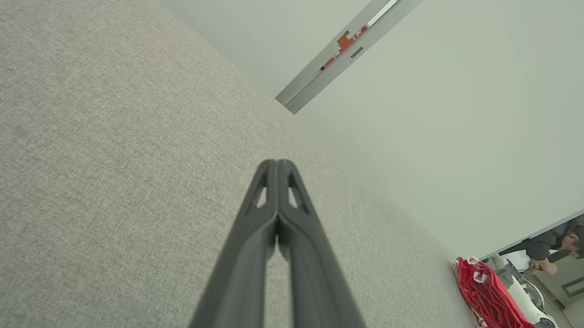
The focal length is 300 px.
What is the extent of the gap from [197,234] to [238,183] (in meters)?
0.075

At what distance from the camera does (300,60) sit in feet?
2.529

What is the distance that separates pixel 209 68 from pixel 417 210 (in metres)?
0.928

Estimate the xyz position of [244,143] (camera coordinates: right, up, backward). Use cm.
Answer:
(-5.3, 2.3, -33.4)

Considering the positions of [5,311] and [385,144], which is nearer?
[5,311]

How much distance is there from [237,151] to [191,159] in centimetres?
6.5

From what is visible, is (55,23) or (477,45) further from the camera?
(477,45)

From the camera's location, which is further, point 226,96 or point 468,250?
point 468,250

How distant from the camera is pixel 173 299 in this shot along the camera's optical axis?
0.622ft

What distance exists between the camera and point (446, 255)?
66.4 cm

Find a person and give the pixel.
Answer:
(565, 241)

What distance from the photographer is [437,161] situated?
95.5cm

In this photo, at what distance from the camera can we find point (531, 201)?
1.051 m

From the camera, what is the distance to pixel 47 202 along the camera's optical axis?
164 mm

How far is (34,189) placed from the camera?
16.3cm

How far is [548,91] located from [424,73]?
0.343m

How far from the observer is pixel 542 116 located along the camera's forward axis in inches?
33.87

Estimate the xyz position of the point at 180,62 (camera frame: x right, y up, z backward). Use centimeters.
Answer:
(-13.2, 12.2, -34.3)
